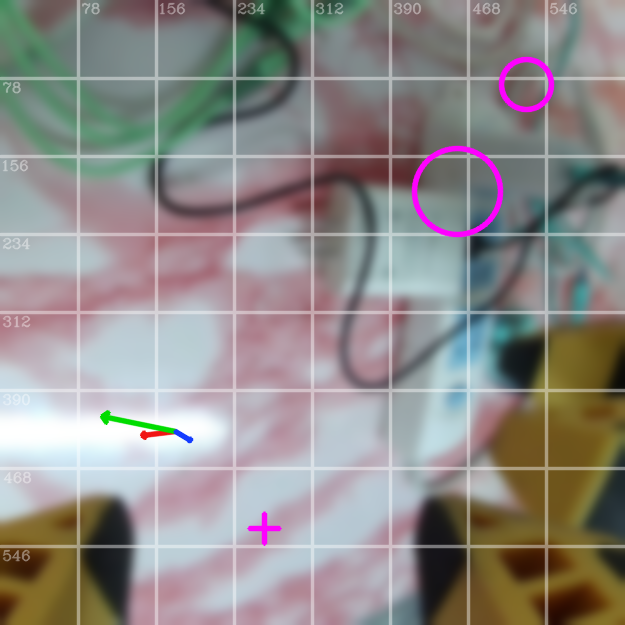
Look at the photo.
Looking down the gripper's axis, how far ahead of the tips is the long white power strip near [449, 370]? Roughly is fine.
5 inches
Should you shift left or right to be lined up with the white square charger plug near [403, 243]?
Right
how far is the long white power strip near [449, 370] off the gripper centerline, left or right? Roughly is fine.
Right: 4 inches
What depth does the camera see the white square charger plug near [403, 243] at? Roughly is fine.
8 inches
